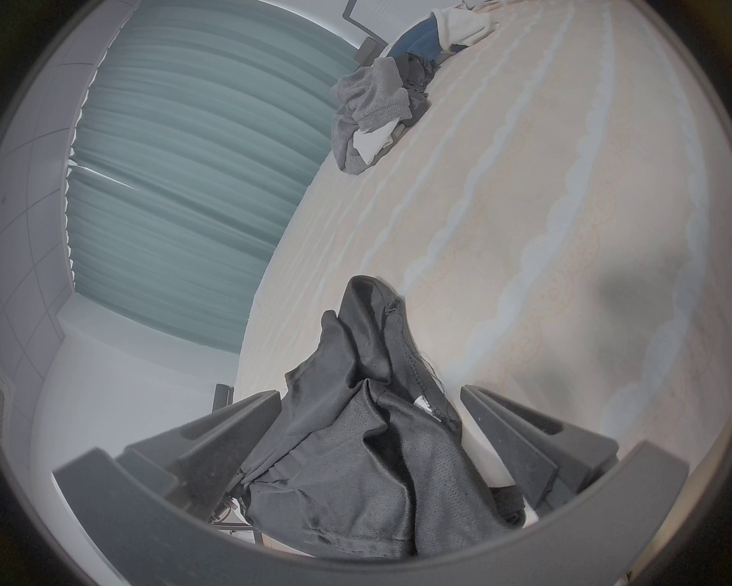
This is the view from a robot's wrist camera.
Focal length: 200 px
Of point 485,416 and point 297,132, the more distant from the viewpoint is point 297,132.
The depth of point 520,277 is 9 cm.
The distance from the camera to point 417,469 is 9 cm.
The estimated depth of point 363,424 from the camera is 12 cm.
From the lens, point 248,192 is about 127 cm away.
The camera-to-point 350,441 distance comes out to 12 cm.
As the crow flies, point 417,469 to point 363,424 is 5 cm.
